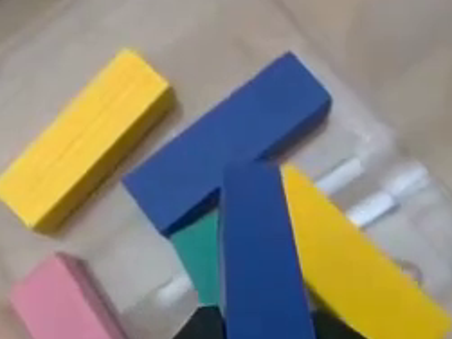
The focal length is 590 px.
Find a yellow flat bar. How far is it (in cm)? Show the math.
Pixel: (83, 137)
Edges: (17, 215), (153, 69)
Apparent size = √((153 - 17)² + (215 - 69)²) = 200 px
Real size ≈ 7.2 cm
Distance from the camera = focal length · real size / apparent size = 590 · 7.2 / 200 = 21.2 cm
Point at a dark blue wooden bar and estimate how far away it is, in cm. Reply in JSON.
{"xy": [267, 338], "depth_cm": 8.8}
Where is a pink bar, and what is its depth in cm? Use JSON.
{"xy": [76, 332], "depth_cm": 20.3}
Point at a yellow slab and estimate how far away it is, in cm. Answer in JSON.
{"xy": [364, 282], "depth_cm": 18.7}
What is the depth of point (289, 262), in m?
0.105
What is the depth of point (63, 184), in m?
0.208
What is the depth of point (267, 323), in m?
0.091
